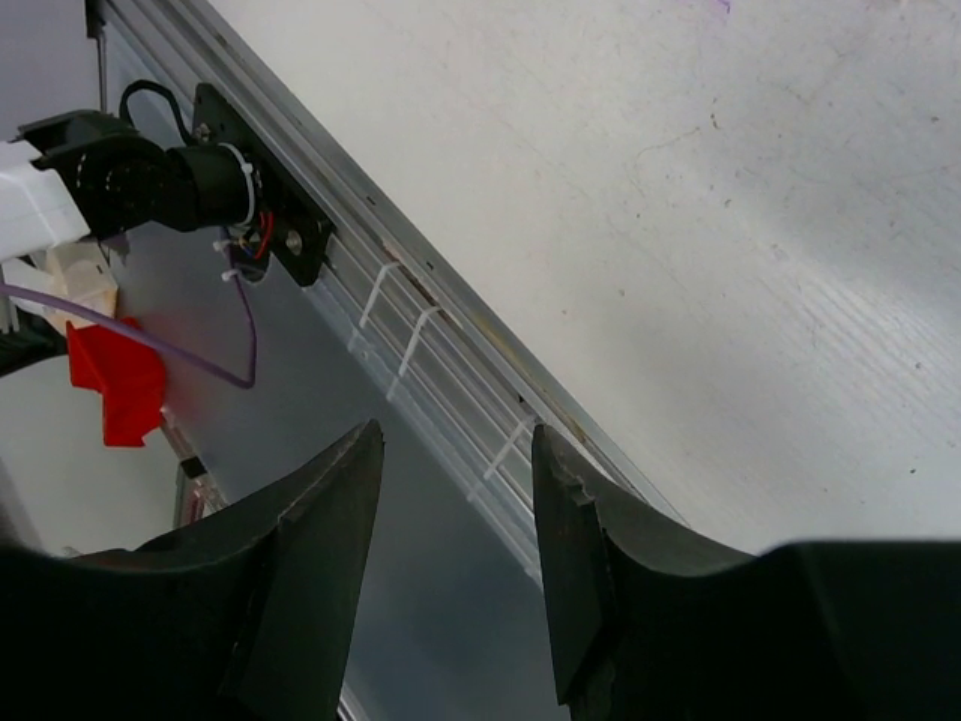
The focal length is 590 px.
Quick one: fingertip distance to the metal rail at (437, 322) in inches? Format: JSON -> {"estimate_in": 10.2}
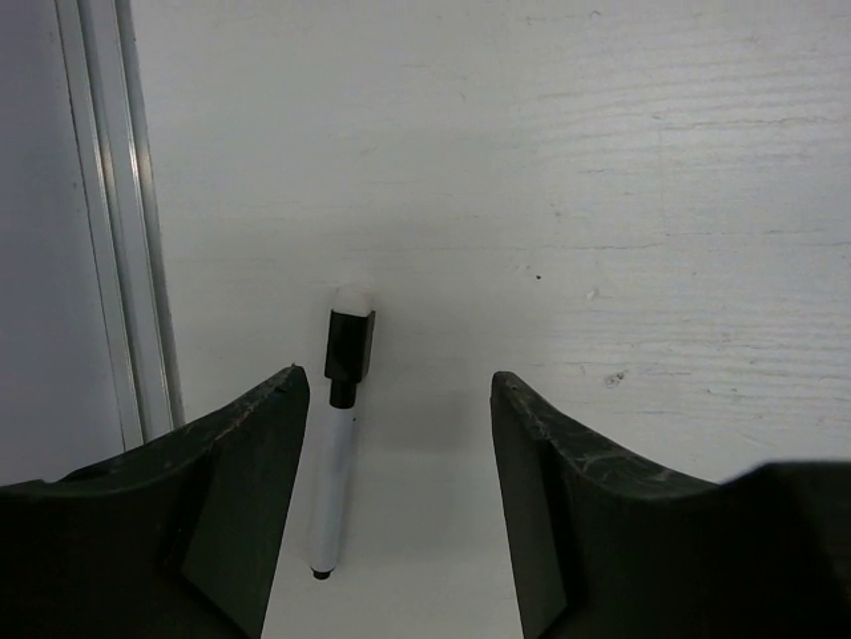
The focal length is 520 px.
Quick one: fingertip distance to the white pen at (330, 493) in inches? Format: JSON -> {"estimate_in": 2.5}
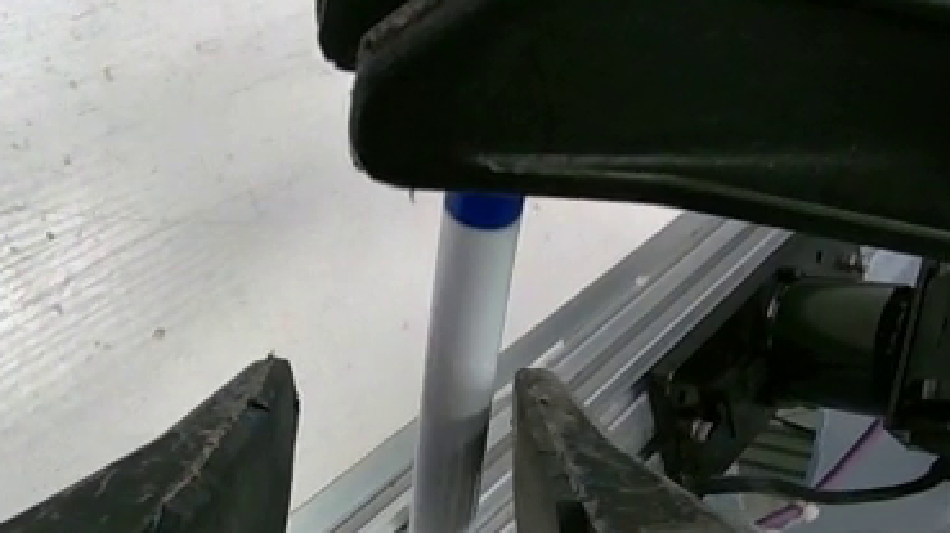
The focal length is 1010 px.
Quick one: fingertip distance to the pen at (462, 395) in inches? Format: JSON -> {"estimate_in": 1.0}
